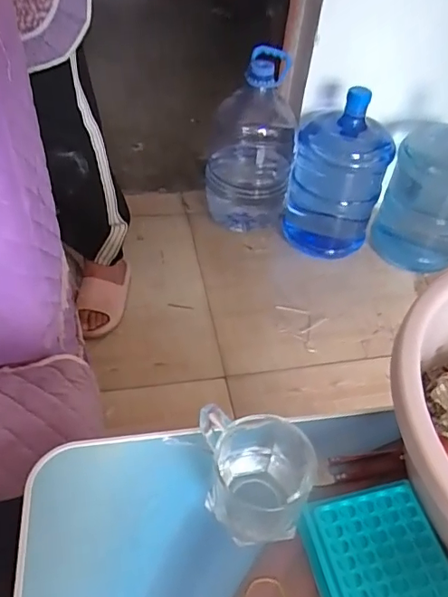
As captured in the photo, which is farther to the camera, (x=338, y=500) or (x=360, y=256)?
(x=360, y=256)

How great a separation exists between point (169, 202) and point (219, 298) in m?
0.402

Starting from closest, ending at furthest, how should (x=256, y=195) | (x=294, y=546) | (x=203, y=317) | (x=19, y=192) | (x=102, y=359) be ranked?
(x=294, y=546) < (x=19, y=192) < (x=102, y=359) < (x=203, y=317) < (x=256, y=195)

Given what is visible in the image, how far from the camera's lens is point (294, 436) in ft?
1.360

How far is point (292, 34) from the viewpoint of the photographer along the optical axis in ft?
4.563

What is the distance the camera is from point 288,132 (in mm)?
1325

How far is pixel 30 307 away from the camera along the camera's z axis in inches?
22.46

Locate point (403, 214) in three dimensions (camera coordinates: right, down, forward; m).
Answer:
(0.512, -0.239, 1.460)

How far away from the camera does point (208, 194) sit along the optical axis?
57.83 inches

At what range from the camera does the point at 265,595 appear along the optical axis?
377mm

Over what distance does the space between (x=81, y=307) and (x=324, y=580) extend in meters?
0.920

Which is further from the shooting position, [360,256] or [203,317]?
[360,256]

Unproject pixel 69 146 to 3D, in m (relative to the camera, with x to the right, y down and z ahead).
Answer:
(-0.295, -0.290, 0.987)

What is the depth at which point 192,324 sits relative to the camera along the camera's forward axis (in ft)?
4.043

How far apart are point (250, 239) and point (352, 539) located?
3.730 ft

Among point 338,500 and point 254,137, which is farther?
point 254,137

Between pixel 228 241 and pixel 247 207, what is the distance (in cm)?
10.9

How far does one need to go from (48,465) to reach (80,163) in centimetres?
74.8

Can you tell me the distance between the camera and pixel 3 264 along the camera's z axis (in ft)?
1.722

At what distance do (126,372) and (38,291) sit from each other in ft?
1.862

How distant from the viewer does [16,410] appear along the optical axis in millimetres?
555

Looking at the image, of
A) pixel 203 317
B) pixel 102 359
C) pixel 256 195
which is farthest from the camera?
pixel 256 195

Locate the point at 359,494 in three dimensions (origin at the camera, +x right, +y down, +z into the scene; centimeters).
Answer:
(10.8, 15.6, 40.4)
